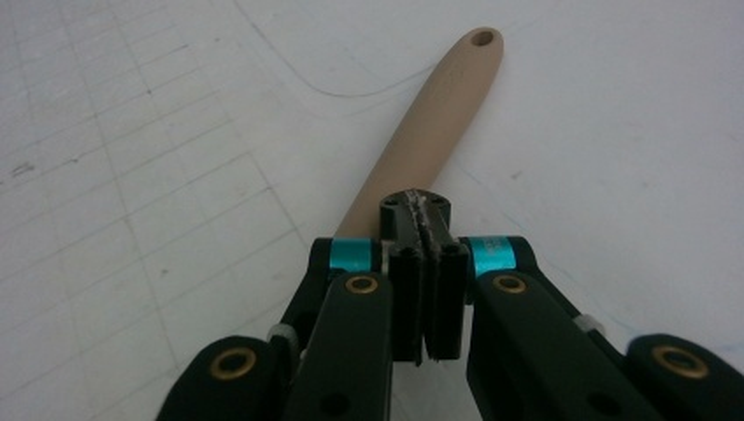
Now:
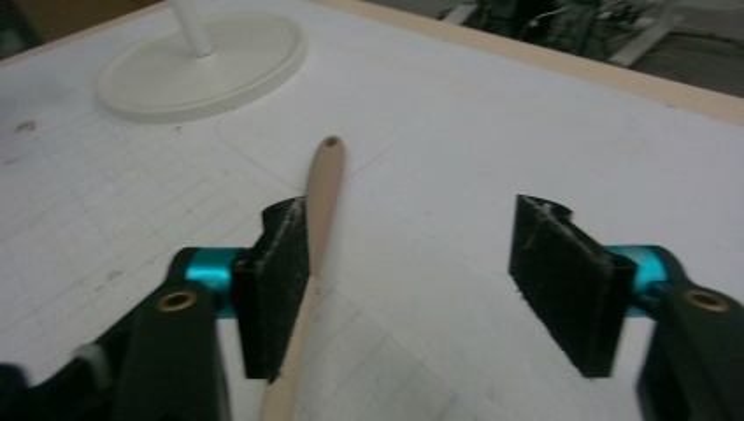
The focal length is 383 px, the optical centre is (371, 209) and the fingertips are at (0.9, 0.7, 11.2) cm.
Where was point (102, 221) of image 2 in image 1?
[33, 85]
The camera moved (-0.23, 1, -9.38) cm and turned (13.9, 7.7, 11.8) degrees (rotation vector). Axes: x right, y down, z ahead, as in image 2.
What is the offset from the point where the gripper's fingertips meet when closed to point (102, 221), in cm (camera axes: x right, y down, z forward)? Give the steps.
Match in image 1: (33, 85)
Lens distortion: small
Without the rotation = (33, 85) rotated by (-13.9, -7.7, -11.8) degrees = (-71, 255)
Disparity in x = -71 − 102 = -173 px
Pixels from centre = -71 − 371 = -442 px
Depth = (focal length × move right − pixels from centre × move ahead) / disparity = (383 × (-0.23) − (-442) × (-9.38)) / (-173) = (-88.09 − 4145.96) / (-173) = -4234.05 / (-173) = 24.5 cm
Right of the camera ≈ -17.4 cm
Down from the camera ≈ 0.8 cm
From the fingertips = (right, down, depth) − fingertips = (-17.4, 0.8, 24.5) − (0.9, 0.7, 11.2) = (-18.3, 0.1, 13.3) cm
Between the fingers? no
